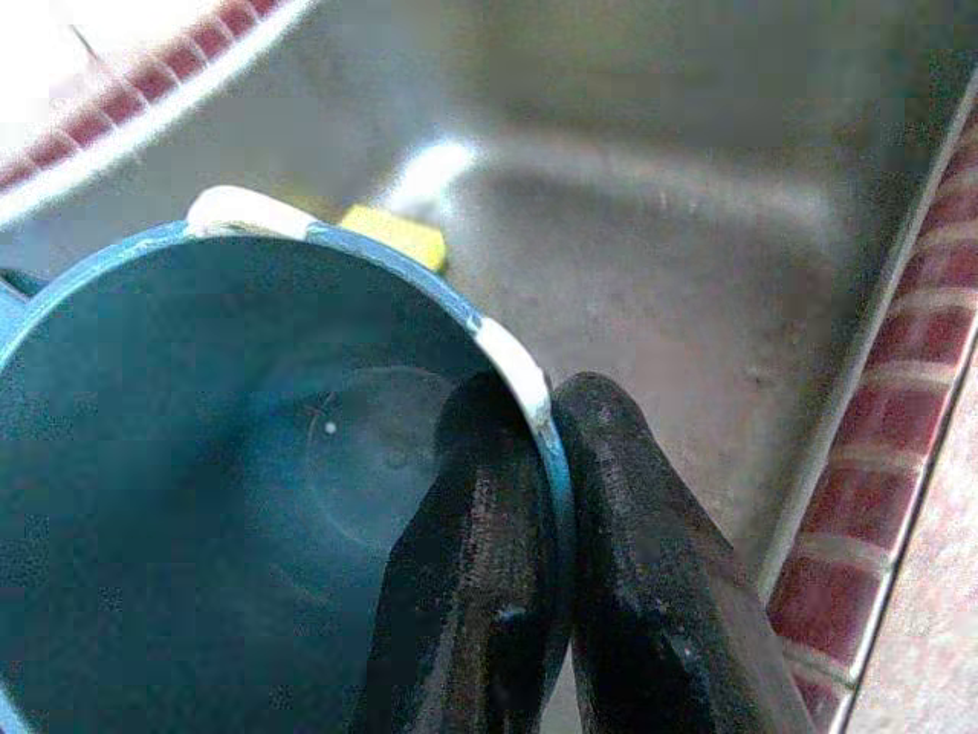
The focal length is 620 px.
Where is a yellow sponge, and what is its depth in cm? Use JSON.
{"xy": [419, 240], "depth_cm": 38.3}
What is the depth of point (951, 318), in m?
0.12
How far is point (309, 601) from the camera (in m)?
0.14
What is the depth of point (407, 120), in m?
0.41
